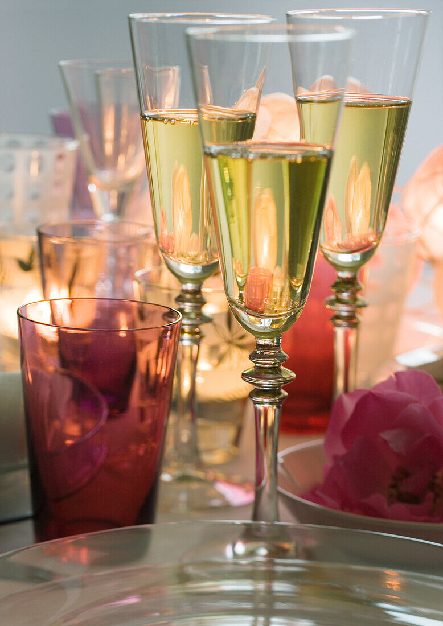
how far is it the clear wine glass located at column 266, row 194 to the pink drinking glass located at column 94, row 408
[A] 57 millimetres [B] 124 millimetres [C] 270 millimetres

B

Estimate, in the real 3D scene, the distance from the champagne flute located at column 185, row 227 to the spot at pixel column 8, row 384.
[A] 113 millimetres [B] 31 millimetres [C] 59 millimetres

A

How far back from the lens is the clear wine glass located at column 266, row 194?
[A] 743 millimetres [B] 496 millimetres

B

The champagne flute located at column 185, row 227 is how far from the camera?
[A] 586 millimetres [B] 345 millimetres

A

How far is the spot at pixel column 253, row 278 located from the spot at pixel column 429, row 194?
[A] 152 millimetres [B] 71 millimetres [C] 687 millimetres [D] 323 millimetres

D

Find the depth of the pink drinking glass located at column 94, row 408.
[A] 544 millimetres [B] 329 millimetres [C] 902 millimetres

A

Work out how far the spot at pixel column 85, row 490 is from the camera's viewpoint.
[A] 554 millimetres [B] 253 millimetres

A

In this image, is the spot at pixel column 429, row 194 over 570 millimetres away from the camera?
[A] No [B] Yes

B

